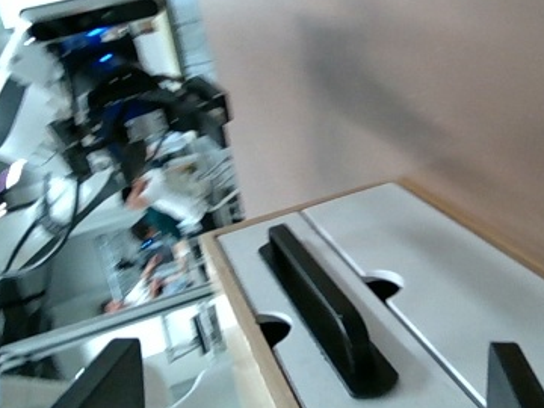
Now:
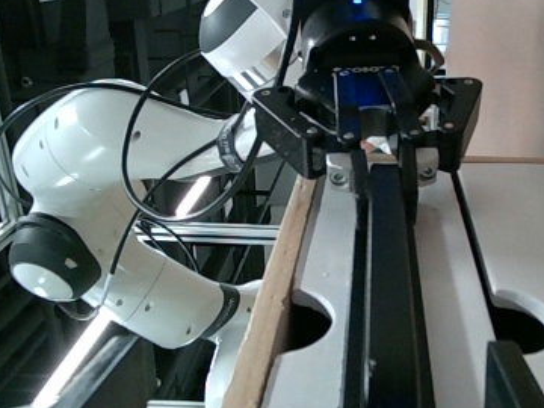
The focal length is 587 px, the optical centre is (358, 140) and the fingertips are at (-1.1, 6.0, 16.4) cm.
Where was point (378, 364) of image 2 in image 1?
[342, 314]
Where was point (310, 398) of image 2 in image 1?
[304, 355]
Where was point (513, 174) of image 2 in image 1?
[338, 204]
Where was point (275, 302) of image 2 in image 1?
[251, 324]
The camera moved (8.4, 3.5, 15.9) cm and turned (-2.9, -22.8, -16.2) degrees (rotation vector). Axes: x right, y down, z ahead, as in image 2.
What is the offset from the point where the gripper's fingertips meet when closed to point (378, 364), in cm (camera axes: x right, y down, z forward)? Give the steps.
Match in image 1: (342, 314)
Lens distortion: small
Corrected for the turn = (342, 314) rotated by (2.9, 22.8, 16.2) degrees = (533, 313)
Shift in x = 533 − 378 = 155 px
Pixels from centre = 533 − 358 = 175 px
Depth = (focal length × move right − pixels from centre × move ahead) ÷ shift = (587 × 8.4 − 175 × 15.9) ÷ 155 = (4930.8 − 2782.5) ÷ 155 = 2148.3 ÷ 155 = 13.9 cm
Right of the camera = (x − centre x) × depth ÷ focal length = (378 − 358) × 13.9 ÷ 587 = 0.5 cm
Down from the camera = (y − centre y) × depth ÷ focal length = (364 − 140) × 13.9 ÷ 587 = 5.3 cm
Offset = (right, down, depth) − fingertips = (0.5, 5.3, 13.9) − (-1.1, 6.0, 16.4) = (1.6, -0.7, -2.5) cm
If I closed now, would that point be between the fingertips? yes
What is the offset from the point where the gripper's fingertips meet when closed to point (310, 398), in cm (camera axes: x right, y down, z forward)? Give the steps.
Match in image 1: (304, 355)
Lens distortion: small
Corrected for the turn = (304, 355) rotated by (2.9, 22.8, 16.2) degrees = (483, 336)
Shift in x = 483 − 310 = 173 px
Pixels from centre = 483 − 358 = 125 px
Depth = (focal length × move right − pixels from centre × move ahead) ÷ shift = (587 × 8.4 − 125 × 15.9) ÷ 173 = (4930.8 − 1987.5) ÷ 173 = 2943.3 ÷ 173 = 17.0 cm
Right of the camera = (x − centre x) × depth ÷ focal length = (310 − 358) × 17.0 ÷ 587 = -1.4 cm
Down from the camera = (y − centre y) × depth ÷ focal length = (398 − 140) × 17.0 ÷ 587 = 7.5 cm
Offset = (right, down, depth) − fingertips = (-1.4, 7.5, 17.0) − (-1.1, 6.0, 16.4) = (-0.3, 1.5, 0.6) cm
If I closed now, would that point be between the fingertips? maybe
